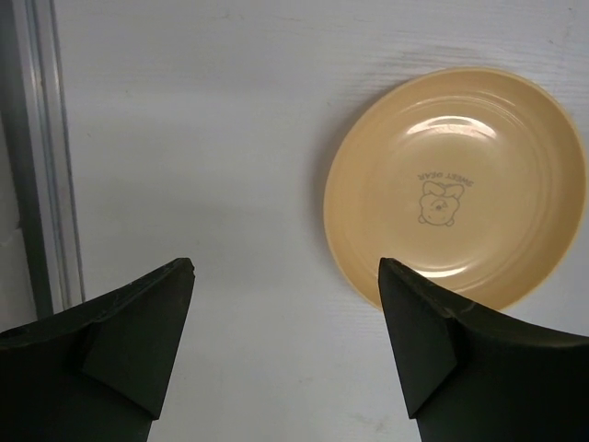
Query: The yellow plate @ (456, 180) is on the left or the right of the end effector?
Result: Right, no doubt.
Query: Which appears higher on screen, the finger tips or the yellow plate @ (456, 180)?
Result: The yellow plate @ (456, 180) is higher in the photo.
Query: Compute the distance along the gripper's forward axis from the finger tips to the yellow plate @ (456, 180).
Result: Looks like 12.5 centimeters.
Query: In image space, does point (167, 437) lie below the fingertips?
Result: Yes.
